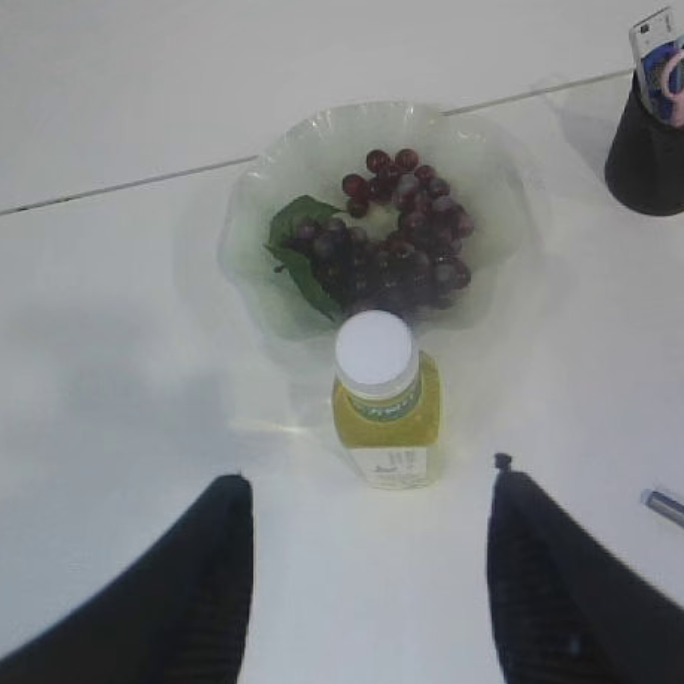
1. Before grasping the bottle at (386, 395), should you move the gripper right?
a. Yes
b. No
a.
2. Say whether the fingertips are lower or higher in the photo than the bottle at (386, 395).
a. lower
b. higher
a.
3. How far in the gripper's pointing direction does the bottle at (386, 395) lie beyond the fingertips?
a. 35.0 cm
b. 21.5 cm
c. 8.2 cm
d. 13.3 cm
b.
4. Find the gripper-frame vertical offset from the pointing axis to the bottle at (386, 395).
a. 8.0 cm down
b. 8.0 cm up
a.
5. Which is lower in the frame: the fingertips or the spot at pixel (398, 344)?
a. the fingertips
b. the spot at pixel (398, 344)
a.
